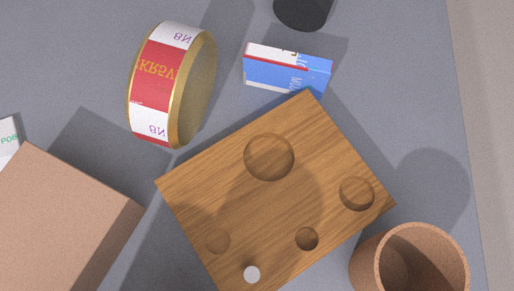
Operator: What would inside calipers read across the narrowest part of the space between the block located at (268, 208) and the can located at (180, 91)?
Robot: 1.0 cm.
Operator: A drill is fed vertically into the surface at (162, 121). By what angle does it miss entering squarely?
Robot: 55°.
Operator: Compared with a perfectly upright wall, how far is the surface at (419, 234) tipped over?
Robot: 1°.
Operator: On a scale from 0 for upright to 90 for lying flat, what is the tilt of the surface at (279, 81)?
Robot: 0°.
